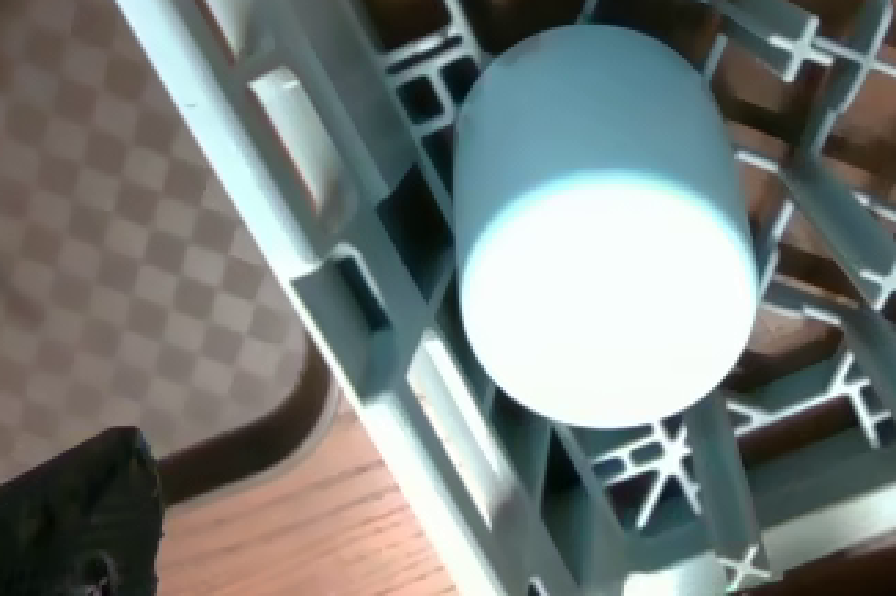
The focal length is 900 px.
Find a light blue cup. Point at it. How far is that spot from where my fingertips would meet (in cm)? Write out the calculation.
Where the fingertips would meet: at (570, 501), depth ~ 9.5 cm
Light blue cup: at (603, 221), depth ~ 16.5 cm
Ahead = object depth - fingertip depth = 16.5 - 9.5 = 7.0 cm
Right of the fingertips ~ 0.6 cm
Down from the fingertips ~ -2.6 cm
Total distance = sqrt(ahead**2 + right**2 + down**2) = sqrt(7.0**2 + 0.6**2 + (-2.6)**2) = 7.5 cm
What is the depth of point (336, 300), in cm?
19.3
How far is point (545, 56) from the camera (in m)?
0.215
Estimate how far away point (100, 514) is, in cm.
8.4
